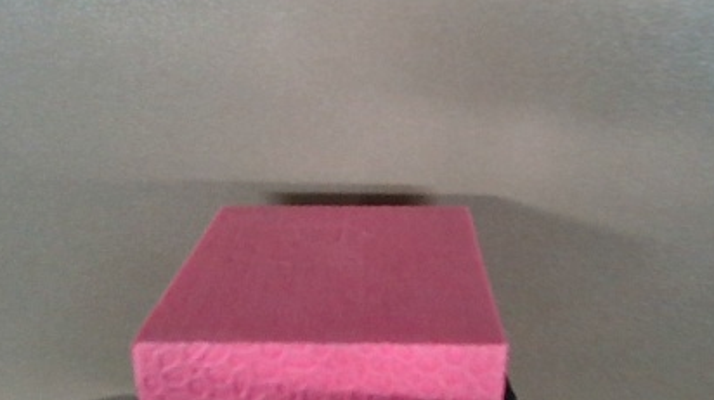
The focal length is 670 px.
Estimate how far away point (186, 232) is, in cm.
18.4
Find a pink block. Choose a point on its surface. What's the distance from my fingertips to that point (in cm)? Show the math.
Where the fingertips would meet: at (339, 384), depth ~ 16.4 cm
Pink block: at (319, 357), depth ~ 10.9 cm
Ahead = object depth - fingertip depth = 10.9 - 16.4 = -5.5 cm
Right of the fingertips ~ 0.0 cm
Down from the fingertips ~ -2.5 cm
Total distance = sqrt(ahead**2 + right**2 + down**2) = sqrt((-5.5)**2 + 0.0**2 + (-2.5)**2) = 6.0 cm
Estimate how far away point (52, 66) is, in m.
0.175
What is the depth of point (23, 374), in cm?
19.7
